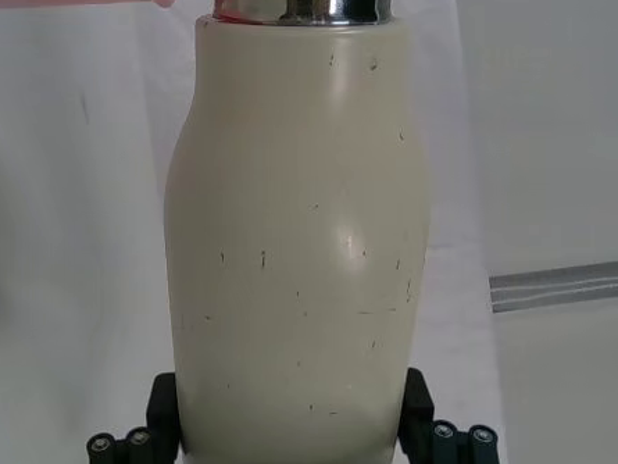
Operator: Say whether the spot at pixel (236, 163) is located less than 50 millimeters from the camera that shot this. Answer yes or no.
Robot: No
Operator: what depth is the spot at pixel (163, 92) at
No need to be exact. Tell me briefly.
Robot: It's roughly 528 millimeters from the lens.
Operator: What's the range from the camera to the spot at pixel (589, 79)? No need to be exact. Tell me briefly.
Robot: Roughly 685 millimeters.
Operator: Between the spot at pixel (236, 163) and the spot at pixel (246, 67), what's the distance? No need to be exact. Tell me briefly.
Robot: My estimate is 19 millimeters.
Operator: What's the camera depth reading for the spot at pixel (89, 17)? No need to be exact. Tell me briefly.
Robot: Somewhere near 337 millimeters.
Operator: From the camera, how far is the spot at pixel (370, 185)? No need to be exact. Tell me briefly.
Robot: Somewhere near 113 millimeters.
